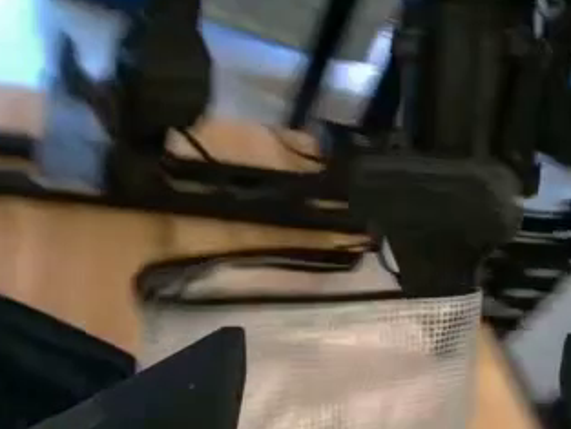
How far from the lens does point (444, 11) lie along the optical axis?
24.0cm

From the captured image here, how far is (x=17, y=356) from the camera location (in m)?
0.407

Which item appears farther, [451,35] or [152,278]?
[152,278]

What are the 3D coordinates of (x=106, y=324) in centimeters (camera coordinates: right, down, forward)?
(-13.9, 8.7, 47.9)

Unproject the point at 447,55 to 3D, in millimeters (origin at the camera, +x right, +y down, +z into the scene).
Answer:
(67, -65, 241)

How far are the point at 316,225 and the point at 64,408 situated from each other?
13.02 inches

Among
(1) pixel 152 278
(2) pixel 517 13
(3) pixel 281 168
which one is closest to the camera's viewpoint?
(2) pixel 517 13

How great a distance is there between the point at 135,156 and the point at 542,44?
0.409 m

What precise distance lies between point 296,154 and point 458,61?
1.622ft

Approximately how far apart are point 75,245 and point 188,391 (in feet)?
1.571

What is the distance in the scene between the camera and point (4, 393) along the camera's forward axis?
1.325ft

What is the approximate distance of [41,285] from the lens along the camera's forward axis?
1.599ft

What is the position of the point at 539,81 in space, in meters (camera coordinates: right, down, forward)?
(0.105, -0.055, 0.237)

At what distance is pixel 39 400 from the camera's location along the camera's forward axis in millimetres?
398

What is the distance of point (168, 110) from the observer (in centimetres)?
51.1

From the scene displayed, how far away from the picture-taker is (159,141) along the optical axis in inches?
21.64

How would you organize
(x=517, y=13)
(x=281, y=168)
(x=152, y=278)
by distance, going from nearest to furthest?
(x=517, y=13) → (x=152, y=278) → (x=281, y=168)

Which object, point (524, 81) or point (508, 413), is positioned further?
point (508, 413)

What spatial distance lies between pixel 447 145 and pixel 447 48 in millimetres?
39

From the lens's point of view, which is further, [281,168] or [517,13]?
[281,168]

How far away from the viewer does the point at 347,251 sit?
2.078ft

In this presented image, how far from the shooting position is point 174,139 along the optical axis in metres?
0.656

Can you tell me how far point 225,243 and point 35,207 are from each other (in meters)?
0.168
